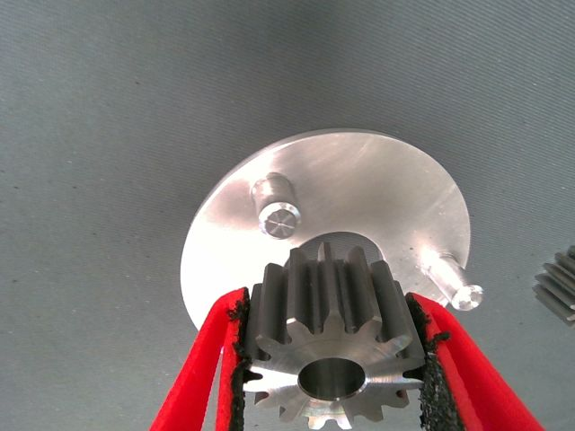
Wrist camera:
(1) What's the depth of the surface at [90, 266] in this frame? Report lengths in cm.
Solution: 14.7 centimetres
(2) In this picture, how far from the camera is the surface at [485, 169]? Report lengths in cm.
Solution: 15.8 centimetres
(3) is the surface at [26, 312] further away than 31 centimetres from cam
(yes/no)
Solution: No
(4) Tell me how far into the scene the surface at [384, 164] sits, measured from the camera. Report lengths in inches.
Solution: 5.6 inches
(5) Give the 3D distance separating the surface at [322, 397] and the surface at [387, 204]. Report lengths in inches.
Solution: 3.6 inches
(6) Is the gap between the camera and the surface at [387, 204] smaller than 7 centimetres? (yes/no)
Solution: No
